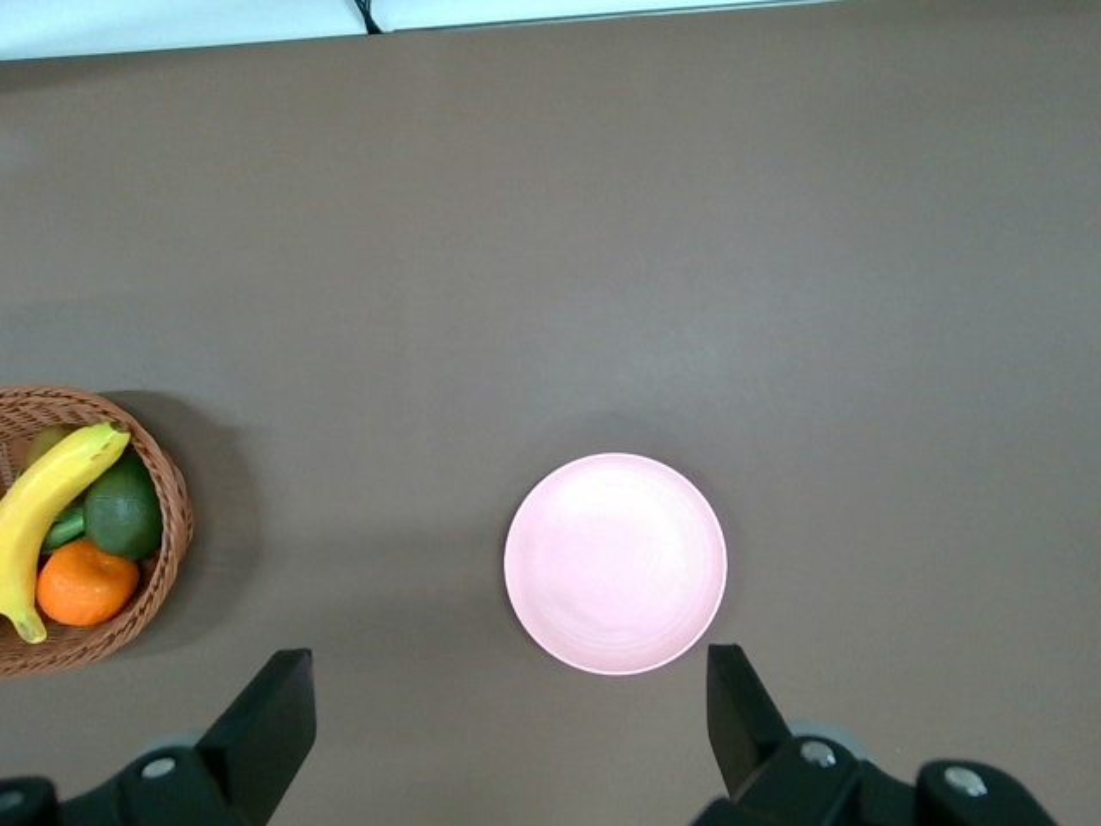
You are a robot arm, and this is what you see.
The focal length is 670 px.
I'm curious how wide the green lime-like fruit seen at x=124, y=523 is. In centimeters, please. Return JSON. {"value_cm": 8}
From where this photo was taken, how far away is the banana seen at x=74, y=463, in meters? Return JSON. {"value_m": 0.53}
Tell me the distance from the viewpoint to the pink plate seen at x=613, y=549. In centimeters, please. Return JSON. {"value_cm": 61}
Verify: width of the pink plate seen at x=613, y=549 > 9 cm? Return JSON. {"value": true}
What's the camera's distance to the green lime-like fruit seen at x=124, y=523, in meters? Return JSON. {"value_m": 0.55}
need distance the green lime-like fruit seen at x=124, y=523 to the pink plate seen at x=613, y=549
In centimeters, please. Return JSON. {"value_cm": 42}
